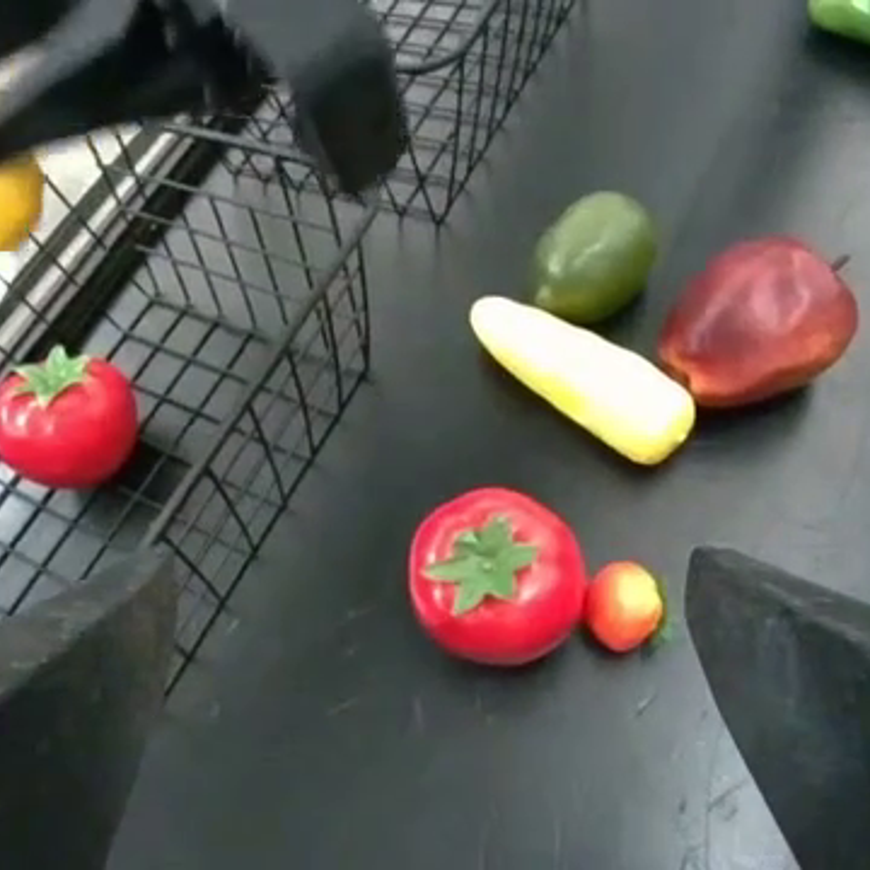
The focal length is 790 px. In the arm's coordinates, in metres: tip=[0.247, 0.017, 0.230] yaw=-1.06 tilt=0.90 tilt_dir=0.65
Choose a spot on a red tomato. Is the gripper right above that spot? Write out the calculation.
Red tomato: at (499, 581)
Where the gripper would land: (497, 792)
Offset right in the picture ~ 0.008 m
Offset up in the picture ~ 0.064 m
Picture right, in the arm's axes = (cos(yaw), sin(yaw)) = (cos(-1.06), sin(-1.06)) = (0.489, -0.872)
Picture up, in the arm's axes = (-sin(yaw), cos(yaw)) = (0.872, 0.489)
Move = offset right * picture right + offset up * picture up = 0.008 * (0.489, -0.872) + 0.064 * (0.872, 0.489) = (0.060, 0.024) m
Target = tip + move = (0.247, 0.017) + (0.060, 0.024) = (0.307, 0.041) m
Distance to move = sqrt(0.060**2 + 0.024**2) = 0.065 m
Lined up (within 0.02 m)? 0.065 >= 0.02, so no
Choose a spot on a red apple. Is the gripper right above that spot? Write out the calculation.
Red apple: at (757, 334)
Where the gripper would land: (497, 792)
Offset right in the picture ~ 0.125 m
Offset up in the picture ~ 0.166 m
Picture right, in the arm's axes = (cos(yaw), sin(yaw)) = (cos(-1.06), sin(-1.06)) = (0.489, -0.872)
Picture up, in the arm's axes = (-sin(yaw), cos(yaw)) = (0.872, 0.489)
Move = offset right * picture right + offset up * picture up = 0.125 * (0.489, -0.872) + 0.166 * (0.872, 0.489) = (0.206, -0.028) m
Target = tip + move = (0.247, 0.017) + (0.206, -0.028) = (0.453, -0.011) m
Distance to move = sqrt(0.206**2 + (-0.028)**2) = 0.208 m
Lined up (within 0.02 m)? 0.208 >= 0.02, so no
